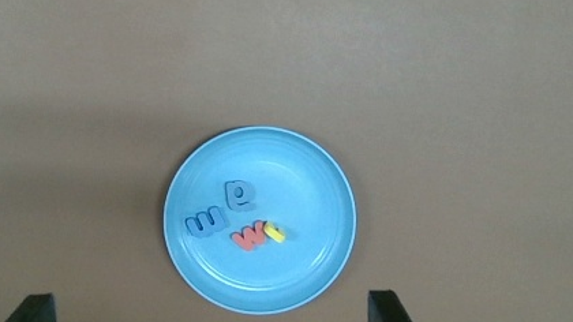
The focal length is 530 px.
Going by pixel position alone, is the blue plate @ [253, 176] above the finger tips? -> Yes.
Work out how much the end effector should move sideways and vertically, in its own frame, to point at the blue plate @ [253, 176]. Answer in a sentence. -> Move the gripper 1.9 centimetres to the right and 5.9 centimetres down.
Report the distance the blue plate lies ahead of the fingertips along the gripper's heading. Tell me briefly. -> Roughly 38.9 centimetres.
